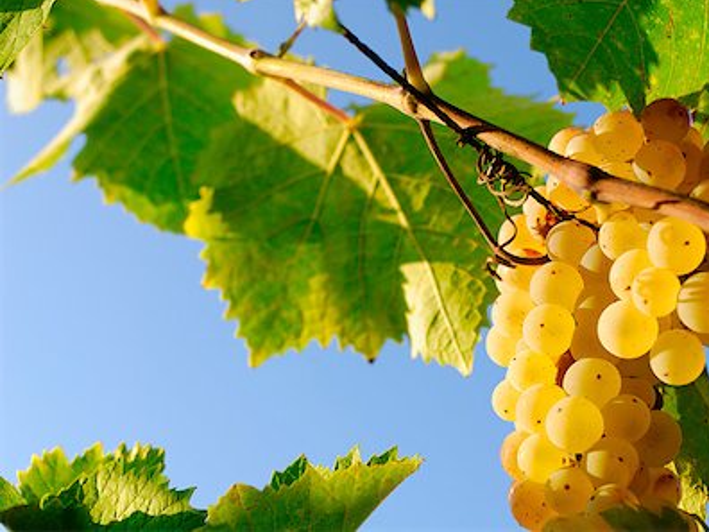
### Please report the distance between the lens and the single round grape @ (708,303). Report lengths in cm. Answer in JSON.
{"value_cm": 37.2}

### Distance of the small twig @ (468,201) from the lens? Report lengths in cm. Answer in JSON.
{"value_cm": 43.8}

